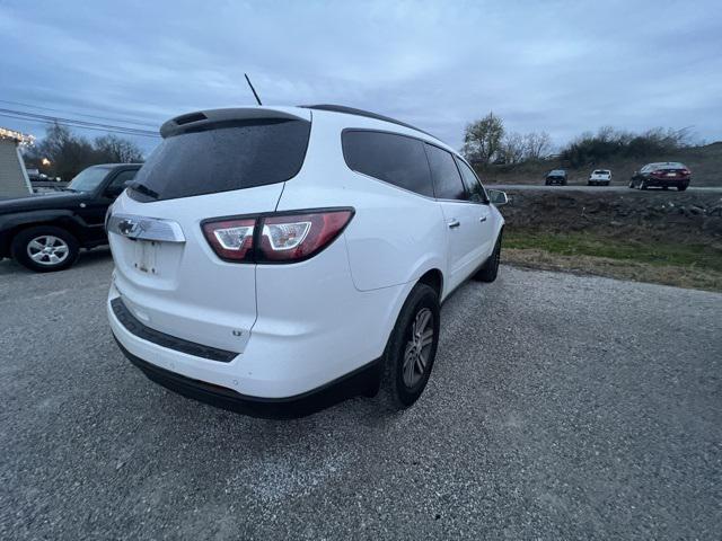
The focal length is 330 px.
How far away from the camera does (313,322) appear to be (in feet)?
4.57

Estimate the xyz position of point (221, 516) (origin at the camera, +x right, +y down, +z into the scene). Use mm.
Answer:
(-639, 1131, 1503)

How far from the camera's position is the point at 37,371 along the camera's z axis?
2.63 metres

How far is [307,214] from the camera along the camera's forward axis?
4.48 ft

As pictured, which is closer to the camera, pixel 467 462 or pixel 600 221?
pixel 467 462

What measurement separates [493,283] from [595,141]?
47.8 meters

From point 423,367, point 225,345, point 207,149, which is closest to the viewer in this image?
point 225,345

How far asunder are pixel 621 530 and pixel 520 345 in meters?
1.72

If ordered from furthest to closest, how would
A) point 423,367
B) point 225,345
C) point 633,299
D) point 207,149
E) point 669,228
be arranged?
point 669,228 > point 633,299 > point 423,367 > point 207,149 > point 225,345

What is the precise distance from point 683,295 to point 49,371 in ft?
23.4

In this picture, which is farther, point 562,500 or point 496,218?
point 496,218

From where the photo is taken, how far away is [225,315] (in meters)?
1.42

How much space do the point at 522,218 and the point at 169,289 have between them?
13.6 m

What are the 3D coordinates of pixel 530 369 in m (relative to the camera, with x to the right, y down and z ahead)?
(1.40, 0.81, 2.70)

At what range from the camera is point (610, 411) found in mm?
2215

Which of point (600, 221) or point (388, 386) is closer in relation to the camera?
point (388, 386)

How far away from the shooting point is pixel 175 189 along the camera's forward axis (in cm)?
164

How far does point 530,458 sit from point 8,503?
103 inches

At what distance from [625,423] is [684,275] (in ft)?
17.1

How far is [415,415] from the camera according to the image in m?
2.15

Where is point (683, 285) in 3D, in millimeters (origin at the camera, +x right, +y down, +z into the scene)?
(4883, 231, 4965)

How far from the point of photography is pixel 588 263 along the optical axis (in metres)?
6.16

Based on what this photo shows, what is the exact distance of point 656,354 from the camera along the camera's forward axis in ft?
9.75
